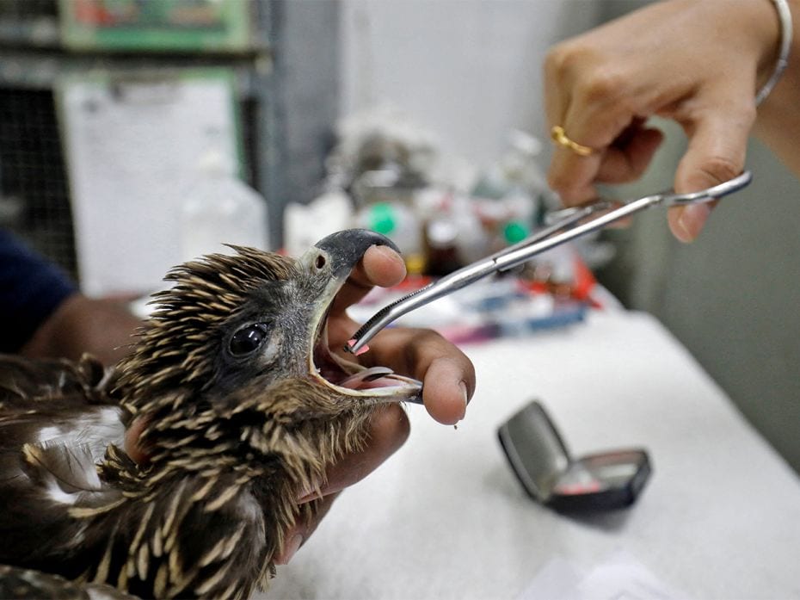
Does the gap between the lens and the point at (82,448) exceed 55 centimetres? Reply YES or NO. NO
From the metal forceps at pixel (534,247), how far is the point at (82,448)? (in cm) Around 15.1 centimetres, point to point.
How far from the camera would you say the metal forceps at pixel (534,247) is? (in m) It's roughly 0.313 metres from the lens.
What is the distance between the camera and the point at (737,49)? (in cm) About 34.7 centimetres.
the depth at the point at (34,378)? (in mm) Estimated at 342 millimetres.
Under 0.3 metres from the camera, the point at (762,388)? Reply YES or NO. NO
